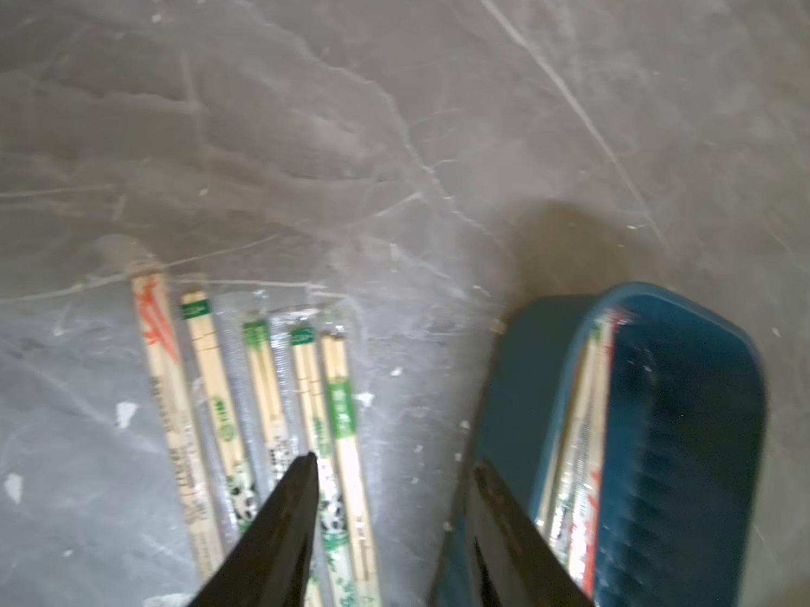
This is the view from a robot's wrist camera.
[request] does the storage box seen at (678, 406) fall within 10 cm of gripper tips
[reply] No
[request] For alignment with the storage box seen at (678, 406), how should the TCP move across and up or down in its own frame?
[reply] 19.9 cm to the right / 9.7 cm down
